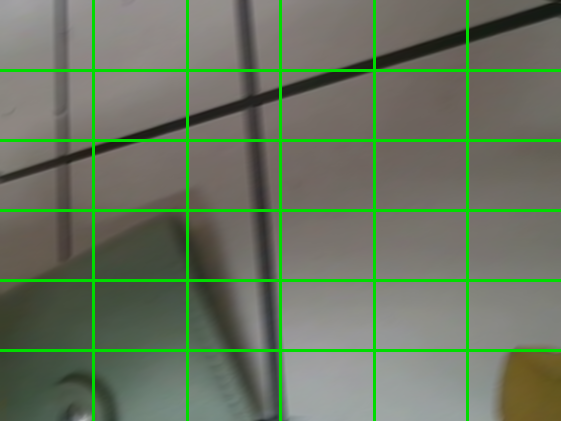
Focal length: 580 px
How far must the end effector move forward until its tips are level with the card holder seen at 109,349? approximately 7.6 cm
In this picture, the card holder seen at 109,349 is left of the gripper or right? left
